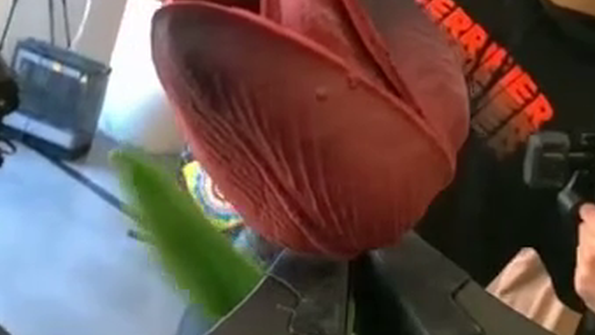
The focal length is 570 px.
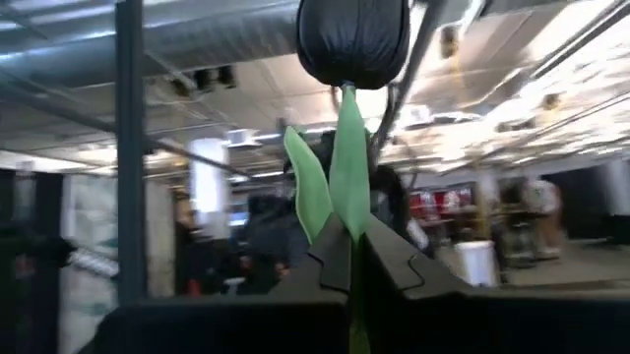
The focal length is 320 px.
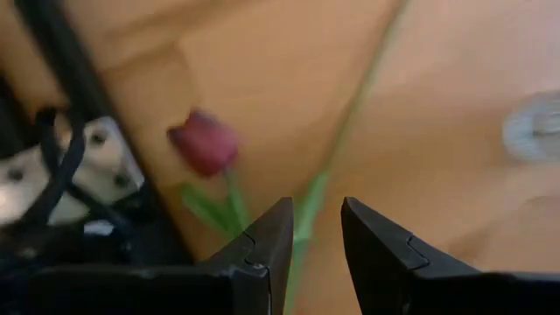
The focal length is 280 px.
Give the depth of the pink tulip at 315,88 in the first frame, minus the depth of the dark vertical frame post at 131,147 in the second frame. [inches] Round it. -16 in
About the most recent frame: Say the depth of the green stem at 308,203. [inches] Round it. 9 in
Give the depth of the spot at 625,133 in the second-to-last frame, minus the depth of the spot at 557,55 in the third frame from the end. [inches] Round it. 148 in
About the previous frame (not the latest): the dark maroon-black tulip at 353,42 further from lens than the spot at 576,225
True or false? False
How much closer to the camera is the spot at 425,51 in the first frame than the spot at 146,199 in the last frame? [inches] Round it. 4 in
